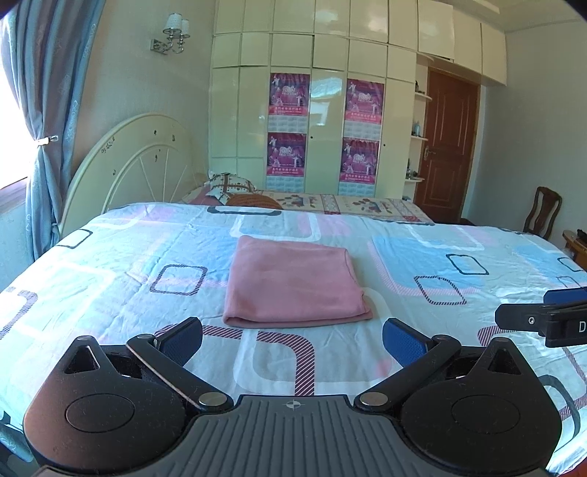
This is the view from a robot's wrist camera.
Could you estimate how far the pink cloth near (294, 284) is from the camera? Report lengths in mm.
495 mm.
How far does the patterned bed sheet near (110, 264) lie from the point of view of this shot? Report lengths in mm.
543 mm.
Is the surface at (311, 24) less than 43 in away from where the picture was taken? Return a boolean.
False
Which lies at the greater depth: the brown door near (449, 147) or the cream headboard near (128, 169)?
The brown door.
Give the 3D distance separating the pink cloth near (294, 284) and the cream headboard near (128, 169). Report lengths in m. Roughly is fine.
1.23 m.
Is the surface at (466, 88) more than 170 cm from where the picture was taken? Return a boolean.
True
